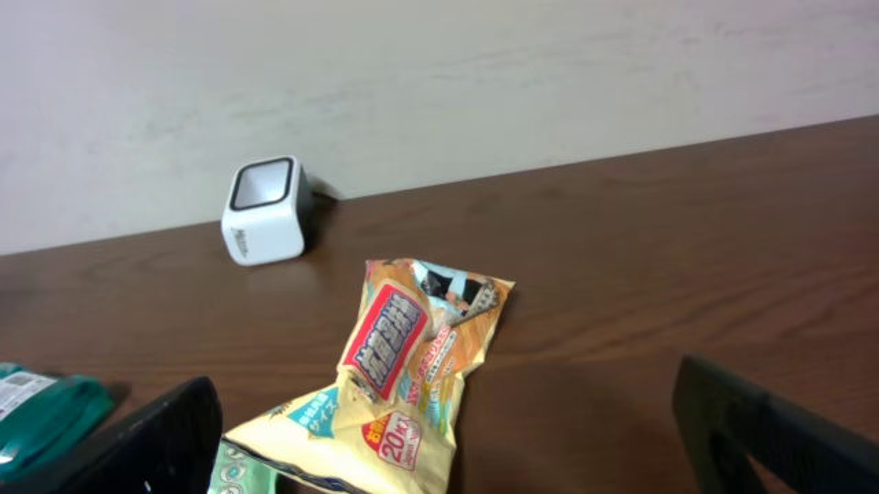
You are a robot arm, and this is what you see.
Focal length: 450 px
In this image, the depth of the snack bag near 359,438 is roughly 23 centimetres.
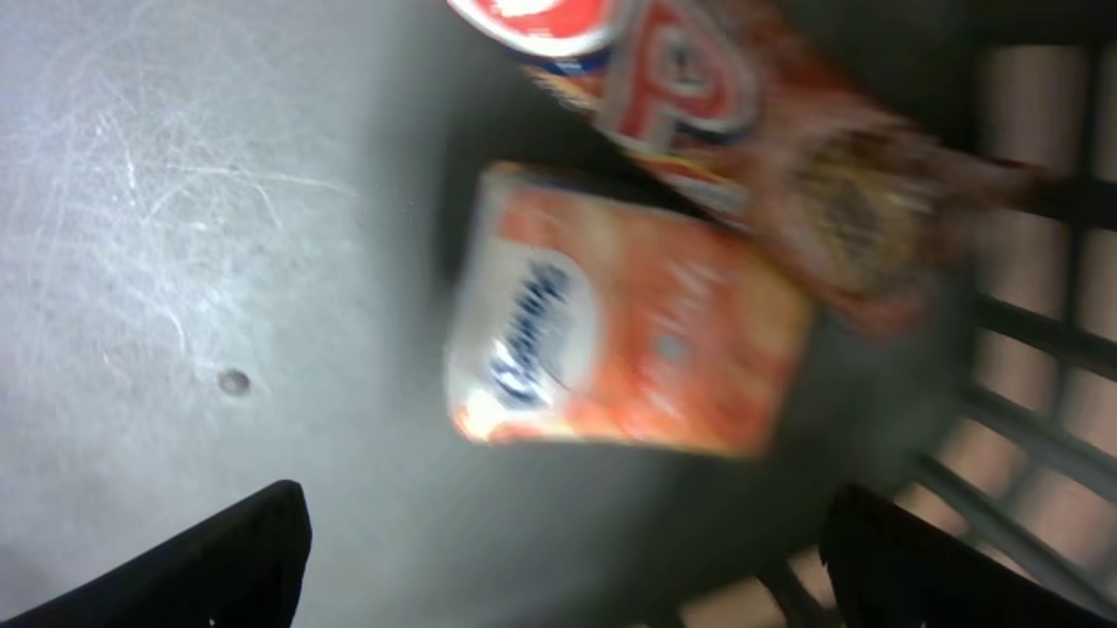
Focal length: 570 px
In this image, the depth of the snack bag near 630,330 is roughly 11 centimetres.
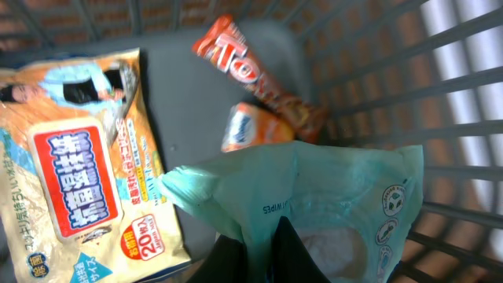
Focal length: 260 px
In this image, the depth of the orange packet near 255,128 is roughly 27 centimetres.
